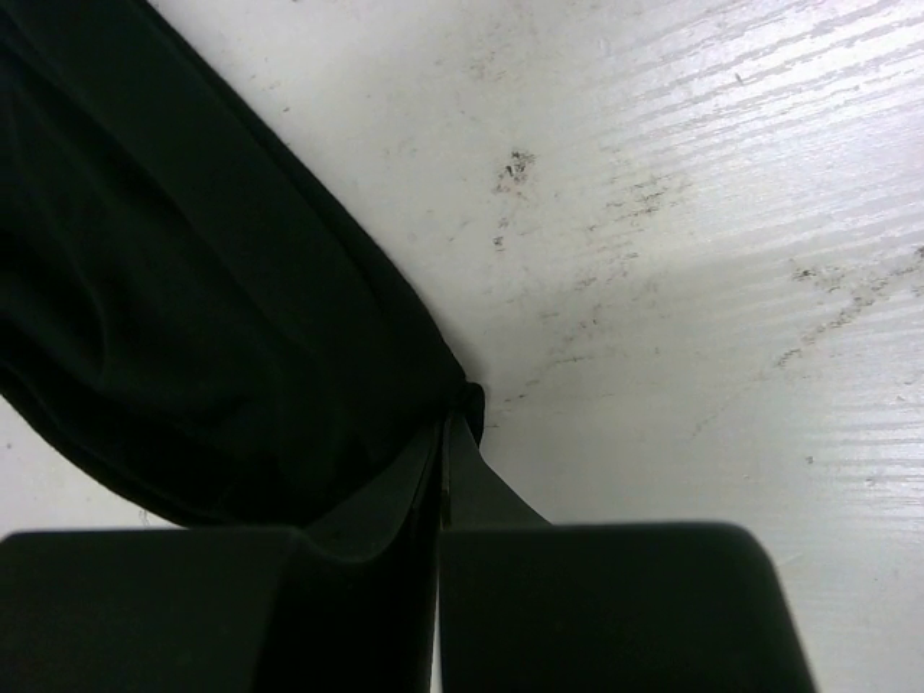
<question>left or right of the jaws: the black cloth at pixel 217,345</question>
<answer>left</answer>
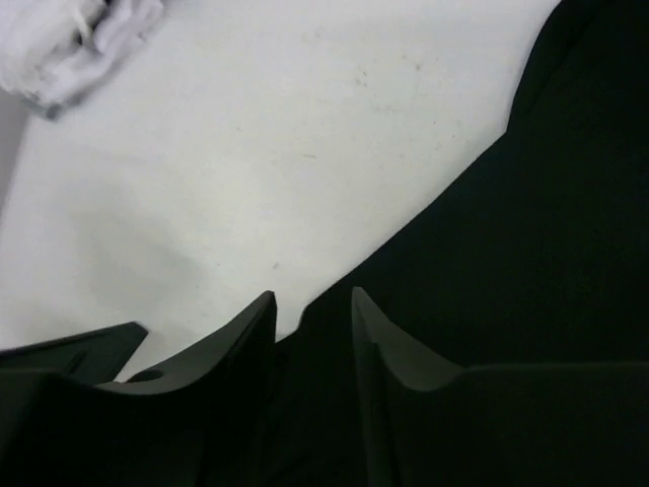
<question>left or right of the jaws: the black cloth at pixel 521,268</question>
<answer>right</answer>
